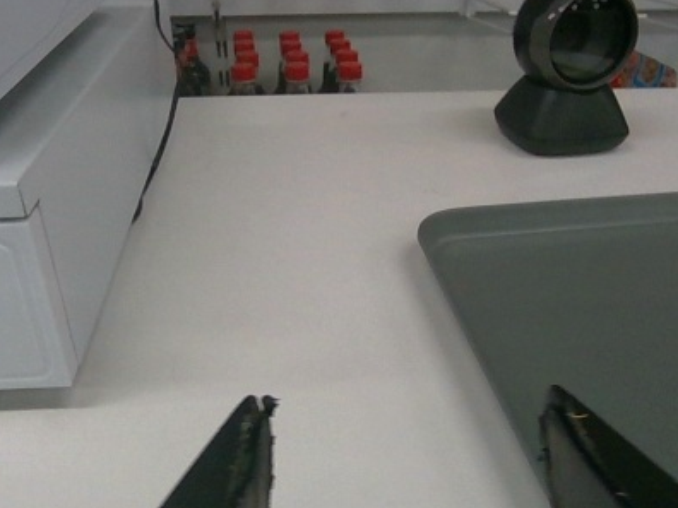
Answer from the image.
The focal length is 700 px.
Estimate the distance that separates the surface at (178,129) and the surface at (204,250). 230mm.
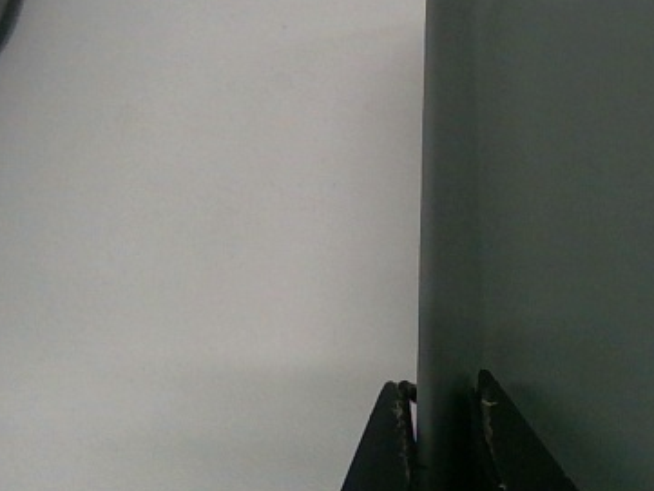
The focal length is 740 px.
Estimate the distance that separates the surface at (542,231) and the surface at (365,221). 80mm.
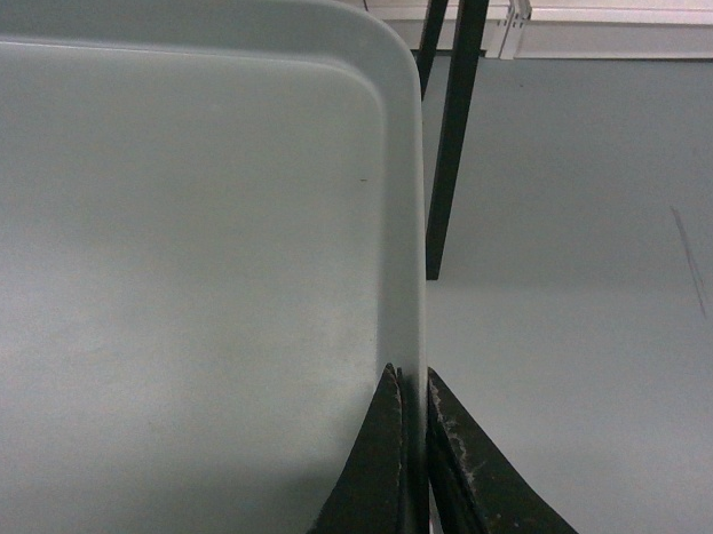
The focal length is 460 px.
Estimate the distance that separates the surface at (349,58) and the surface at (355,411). 111mm.
